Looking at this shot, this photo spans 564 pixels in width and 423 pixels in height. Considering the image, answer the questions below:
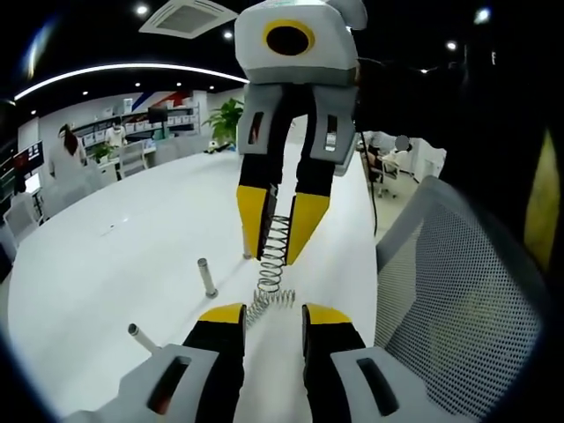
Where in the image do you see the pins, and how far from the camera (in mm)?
(206, 278), 200 mm

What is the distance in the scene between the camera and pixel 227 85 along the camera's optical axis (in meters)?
5.202

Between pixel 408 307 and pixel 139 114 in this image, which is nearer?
pixel 408 307

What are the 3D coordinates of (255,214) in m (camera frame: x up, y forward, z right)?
(0.002, 0.117, -0.015)

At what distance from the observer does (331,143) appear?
108mm

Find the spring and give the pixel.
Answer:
(275, 264)

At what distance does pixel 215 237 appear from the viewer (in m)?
0.336

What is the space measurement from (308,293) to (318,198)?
16.4 centimetres

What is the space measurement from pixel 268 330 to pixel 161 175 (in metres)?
0.880

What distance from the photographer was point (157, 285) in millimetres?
220

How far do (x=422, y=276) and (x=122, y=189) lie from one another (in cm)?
102.1

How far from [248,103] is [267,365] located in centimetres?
23.1

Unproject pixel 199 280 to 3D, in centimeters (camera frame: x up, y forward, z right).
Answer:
(-8.9, 23.9, -11.3)

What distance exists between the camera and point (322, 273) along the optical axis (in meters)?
0.260

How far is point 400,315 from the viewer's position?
17.6cm

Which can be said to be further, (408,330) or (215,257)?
(215,257)

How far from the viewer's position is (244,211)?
0.389 ft

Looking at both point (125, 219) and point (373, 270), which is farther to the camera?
point (125, 219)

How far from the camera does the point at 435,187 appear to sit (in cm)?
20.5
